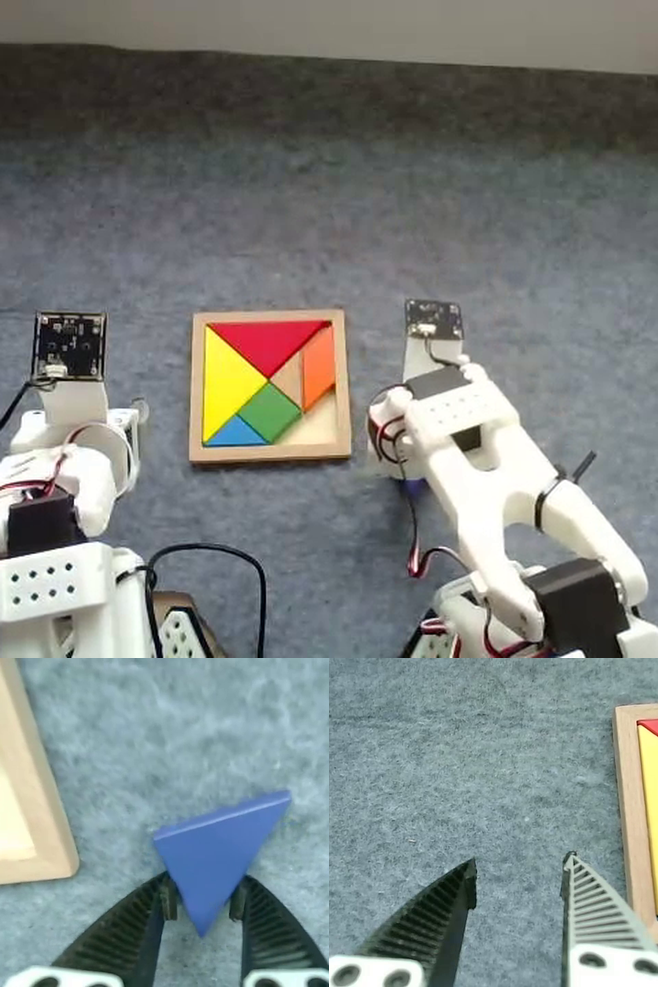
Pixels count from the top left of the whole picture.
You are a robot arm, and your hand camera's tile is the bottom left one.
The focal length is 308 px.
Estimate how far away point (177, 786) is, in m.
0.112
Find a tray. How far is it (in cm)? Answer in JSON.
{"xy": [44, 816], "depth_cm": 11.1}
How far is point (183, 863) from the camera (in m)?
0.118
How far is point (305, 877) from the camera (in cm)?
12.6
